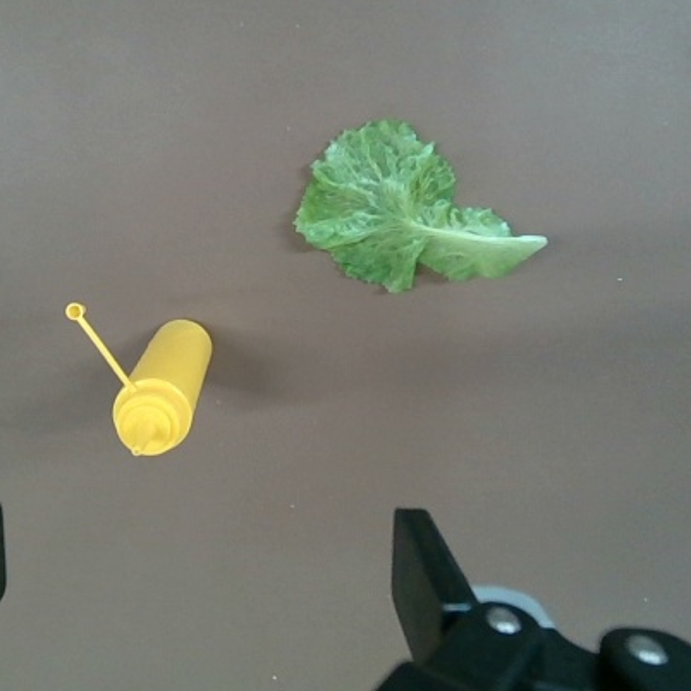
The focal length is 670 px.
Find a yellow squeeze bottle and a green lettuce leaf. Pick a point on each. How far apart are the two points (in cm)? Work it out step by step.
Yellow squeeze bottle: pixel (158, 397), depth ~ 38.6 cm
Green lettuce leaf: pixel (375, 208), depth ~ 48.8 cm
Gap in the image plane ~ 18.9 cm
Depth gap = 48.8 - 38.6 = 10.2 cm
Total distance = sqrt(gap in the image plane**2 + depth gap**2) = sqrt(18.9**2 + 10.2**2) = 21.5 cm
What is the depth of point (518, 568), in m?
0.562
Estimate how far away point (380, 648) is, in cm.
58.5
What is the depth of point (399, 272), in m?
0.503
